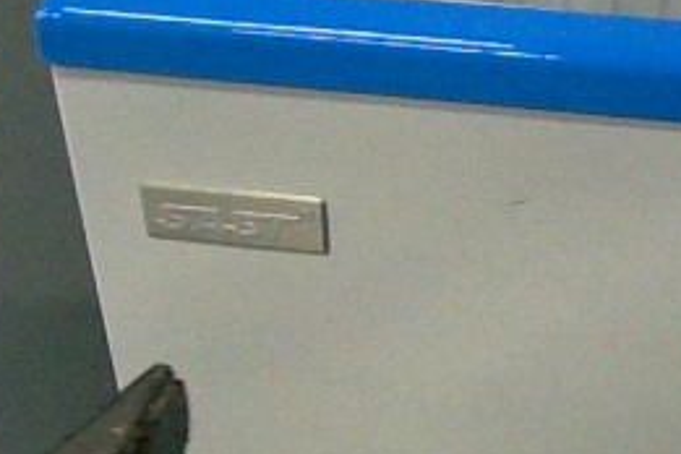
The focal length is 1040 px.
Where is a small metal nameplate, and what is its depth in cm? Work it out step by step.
Position in the image: (191, 215)
Opposite edges: (145, 211), (324, 226)
Span in the image = sqrt((324 - 145)^2 + (226 - 211)^2) = 180 px
Actual span ≈ 7.0 cm
Distance = focal length * actual span / span in the image = 1040 * 7.0 / 180 = 40.4 cm
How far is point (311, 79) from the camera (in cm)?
35.0
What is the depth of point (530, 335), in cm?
39.2
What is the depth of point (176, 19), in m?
0.350
